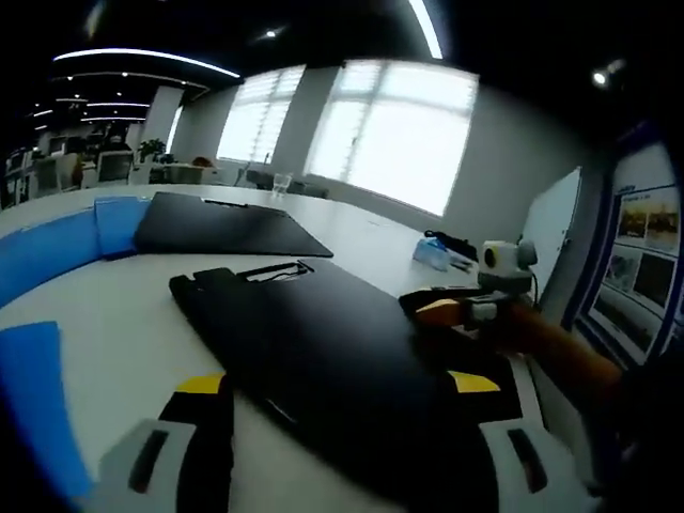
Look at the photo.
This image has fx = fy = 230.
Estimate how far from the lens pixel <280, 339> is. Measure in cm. about 15.4 cm
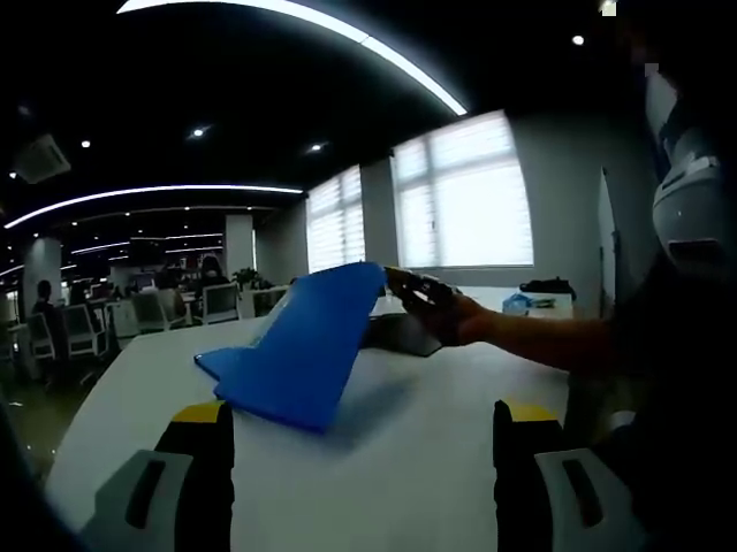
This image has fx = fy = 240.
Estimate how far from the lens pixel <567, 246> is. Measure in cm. about 168.8 cm
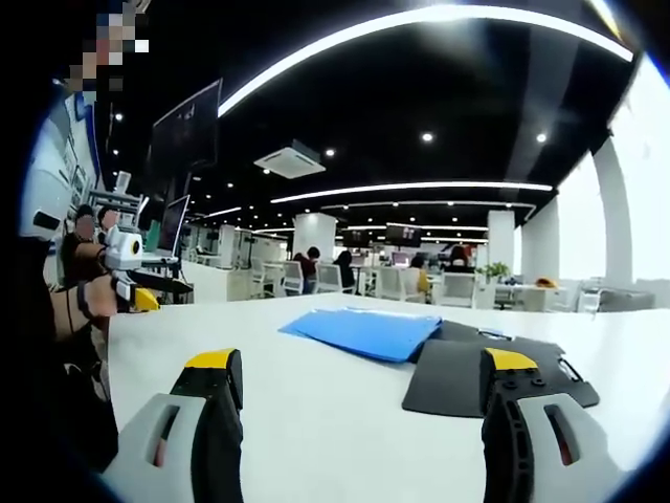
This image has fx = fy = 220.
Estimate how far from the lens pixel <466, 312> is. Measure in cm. about 88.4 cm
